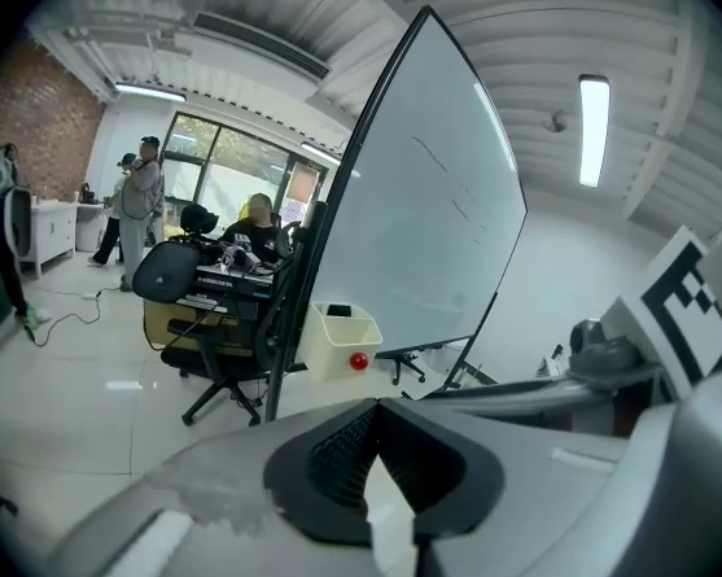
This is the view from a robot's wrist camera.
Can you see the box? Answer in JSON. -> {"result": true}
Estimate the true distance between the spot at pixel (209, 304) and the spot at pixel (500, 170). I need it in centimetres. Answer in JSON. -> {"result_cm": 120.1}
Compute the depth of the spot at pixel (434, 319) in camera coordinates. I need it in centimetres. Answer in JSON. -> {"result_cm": 63.5}
